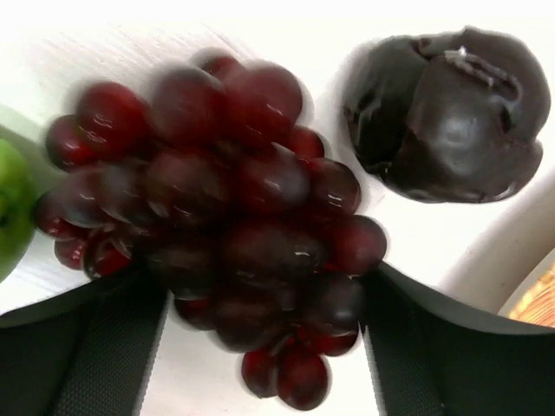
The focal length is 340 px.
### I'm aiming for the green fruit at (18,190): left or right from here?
Left.

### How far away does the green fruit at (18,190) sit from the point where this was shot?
About 0.107 m.

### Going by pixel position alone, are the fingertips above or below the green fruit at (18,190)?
Below.

